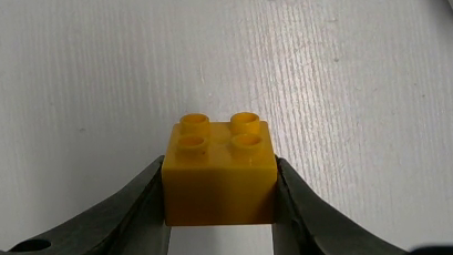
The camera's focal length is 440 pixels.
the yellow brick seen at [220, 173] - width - 3 centimeters.
